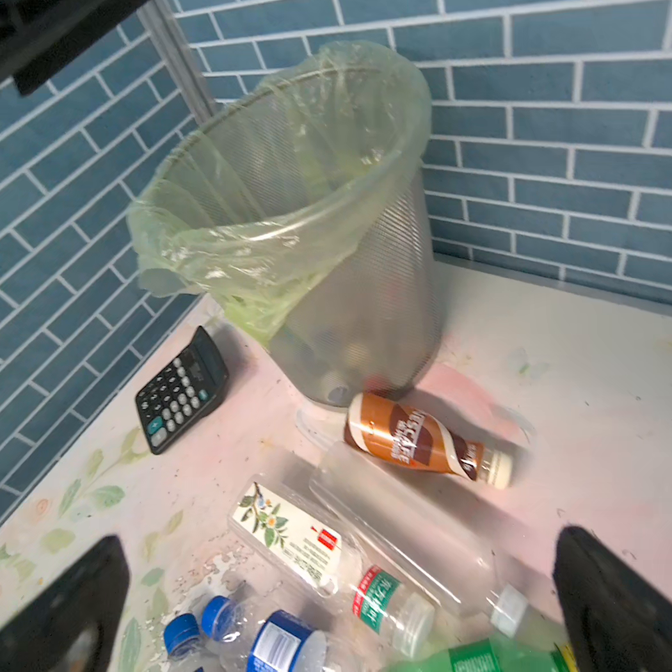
- What lateral offset do the fingertips have to make up to be aligned with the bin located at (369, 304)?
- My estimate is 0.035 metres to the right.
- What is the remaining forward travel for the fingers to reach the bin located at (369, 304)?
- It's 0.292 metres.
- Along the gripper's forward direction, how far do the fingertips have left to the brown bottle located at (423, 442)?
- Close to 0.259 metres.
- From the wrist camera, does the brown bottle located at (423, 442) show up left or right of the gripper?
- Right!
